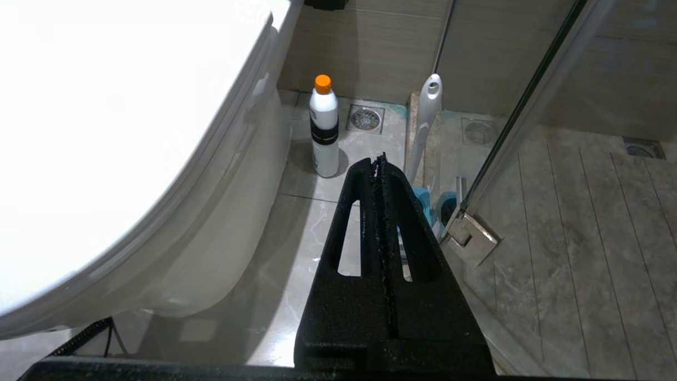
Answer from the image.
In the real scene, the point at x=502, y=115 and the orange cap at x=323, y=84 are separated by 37.0 cm, point to point.
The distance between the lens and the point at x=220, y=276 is 60.2 cm.
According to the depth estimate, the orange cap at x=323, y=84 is 64.7 cm from the camera.
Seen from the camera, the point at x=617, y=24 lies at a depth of 23.9 cm.
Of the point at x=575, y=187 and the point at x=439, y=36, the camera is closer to the point at x=575, y=187.
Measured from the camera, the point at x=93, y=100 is 40.3 cm away.
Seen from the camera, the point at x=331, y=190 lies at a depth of 81.3 cm.
